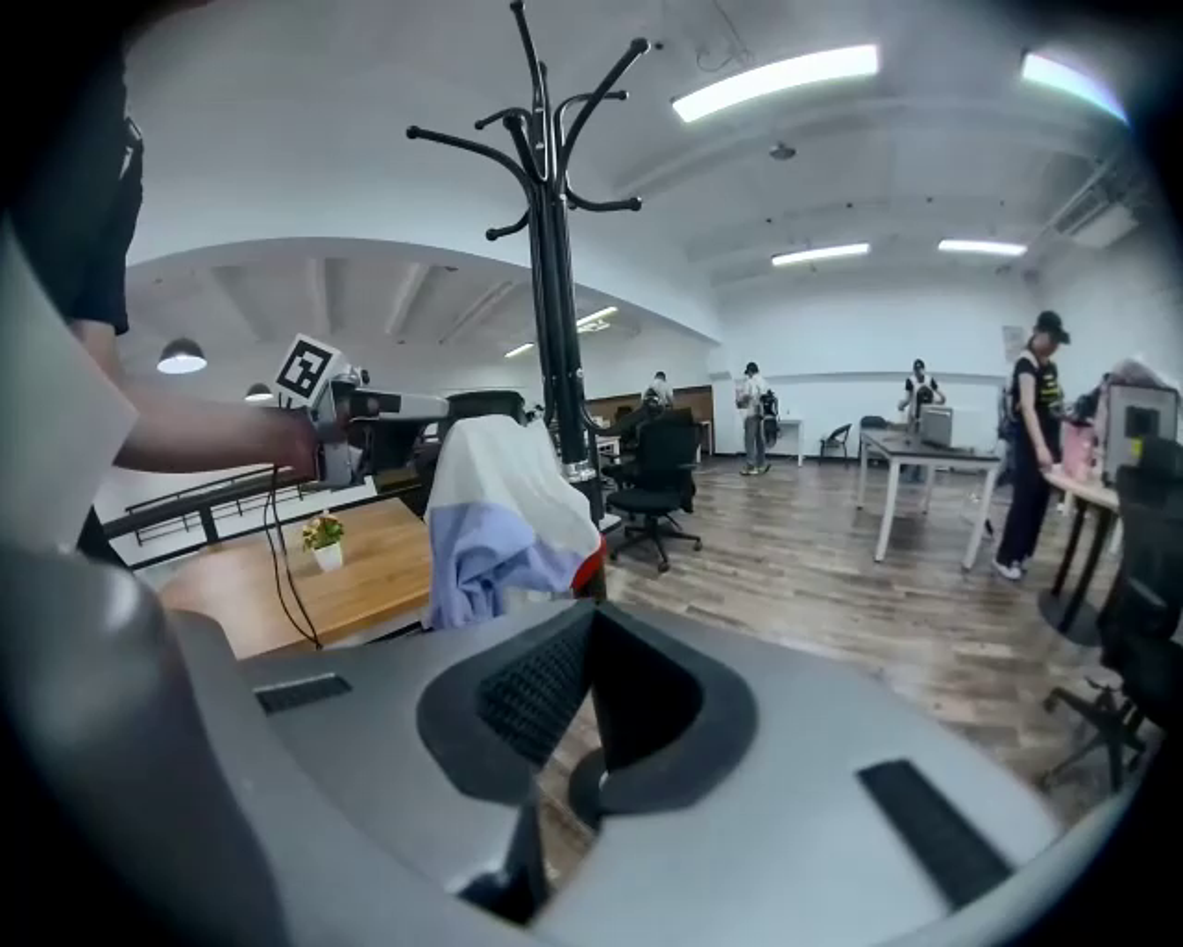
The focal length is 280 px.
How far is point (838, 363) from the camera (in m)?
3.303
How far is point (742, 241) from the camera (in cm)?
289.5
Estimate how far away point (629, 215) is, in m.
2.437
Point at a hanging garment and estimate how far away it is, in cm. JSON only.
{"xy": [496, 520], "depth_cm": 25.7}
